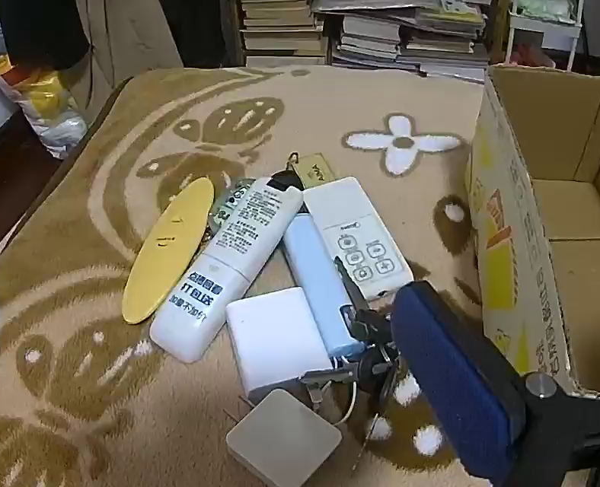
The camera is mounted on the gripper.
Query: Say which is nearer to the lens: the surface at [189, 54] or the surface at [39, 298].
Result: That's the surface at [39, 298].
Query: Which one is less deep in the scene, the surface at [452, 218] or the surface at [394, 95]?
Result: It looks like the surface at [452, 218] is nearer.
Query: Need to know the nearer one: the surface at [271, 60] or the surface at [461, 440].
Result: It's the surface at [461, 440].
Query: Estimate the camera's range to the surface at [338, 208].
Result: 36.5 cm.
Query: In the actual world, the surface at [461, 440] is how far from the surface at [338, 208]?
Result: About 28.8 cm, straight-line.
